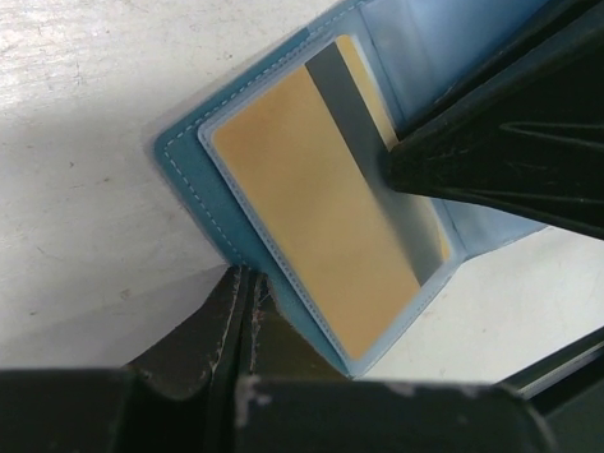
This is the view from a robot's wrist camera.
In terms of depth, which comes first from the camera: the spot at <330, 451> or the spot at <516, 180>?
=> the spot at <330, 451>
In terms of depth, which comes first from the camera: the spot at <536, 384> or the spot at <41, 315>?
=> the spot at <41, 315>
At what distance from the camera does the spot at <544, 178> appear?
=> 0.13 m
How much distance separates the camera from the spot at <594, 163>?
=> 0.13 m
